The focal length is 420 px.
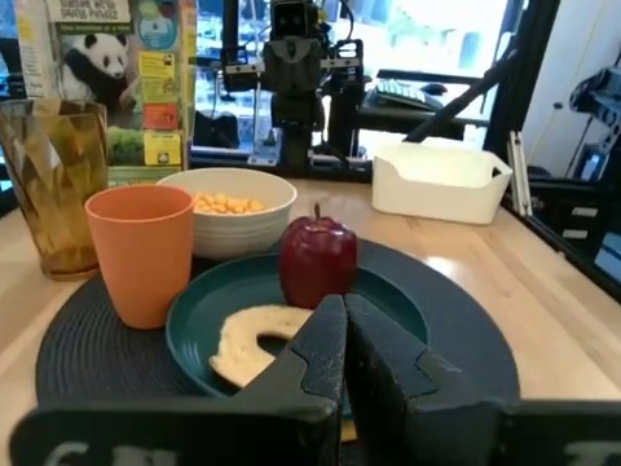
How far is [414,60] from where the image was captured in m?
3.54

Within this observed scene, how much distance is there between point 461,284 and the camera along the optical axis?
0.46 m

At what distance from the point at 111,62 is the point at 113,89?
3.4cm

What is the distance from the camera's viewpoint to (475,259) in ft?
1.70

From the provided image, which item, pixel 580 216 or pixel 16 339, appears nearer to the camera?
pixel 16 339

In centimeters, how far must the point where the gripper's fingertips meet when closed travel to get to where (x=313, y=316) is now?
1.9

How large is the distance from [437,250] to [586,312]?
0.17 m

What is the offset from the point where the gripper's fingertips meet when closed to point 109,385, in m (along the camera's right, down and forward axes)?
(-0.146, 0.084, 0.172)

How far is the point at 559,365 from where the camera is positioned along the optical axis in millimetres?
349

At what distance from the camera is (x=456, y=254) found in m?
0.53

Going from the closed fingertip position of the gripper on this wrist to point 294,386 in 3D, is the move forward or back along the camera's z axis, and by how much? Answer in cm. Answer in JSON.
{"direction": "back", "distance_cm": 4.9}

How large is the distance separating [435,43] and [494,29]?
0.49 metres

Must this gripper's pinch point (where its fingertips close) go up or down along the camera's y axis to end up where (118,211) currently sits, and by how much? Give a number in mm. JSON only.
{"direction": "up", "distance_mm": 38}

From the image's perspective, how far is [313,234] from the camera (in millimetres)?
334

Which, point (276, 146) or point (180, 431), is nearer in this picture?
point (180, 431)

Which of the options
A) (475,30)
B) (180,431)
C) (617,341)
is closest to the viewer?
(180,431)

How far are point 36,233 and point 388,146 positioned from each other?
1.742 ft

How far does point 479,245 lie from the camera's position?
0.56 m

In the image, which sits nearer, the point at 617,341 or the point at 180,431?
the point at 180,431

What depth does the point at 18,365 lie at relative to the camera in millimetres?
294

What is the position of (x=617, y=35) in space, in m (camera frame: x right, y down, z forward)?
(2.044, -1.313, 2.817)

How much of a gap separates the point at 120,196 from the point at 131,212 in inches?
0.66

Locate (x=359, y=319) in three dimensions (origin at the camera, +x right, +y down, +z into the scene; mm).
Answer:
(10, 18, 89)

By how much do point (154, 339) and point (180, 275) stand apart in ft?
0.18

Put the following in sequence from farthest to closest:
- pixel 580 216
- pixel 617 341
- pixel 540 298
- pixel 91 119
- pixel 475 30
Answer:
pixel 475 30, pixel 580 216, pixel 540 298, pixel 617 341, pixel 91 119

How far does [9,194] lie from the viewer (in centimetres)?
53.5

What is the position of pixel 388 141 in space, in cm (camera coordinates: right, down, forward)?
(13.2, -15.4, 71.2)
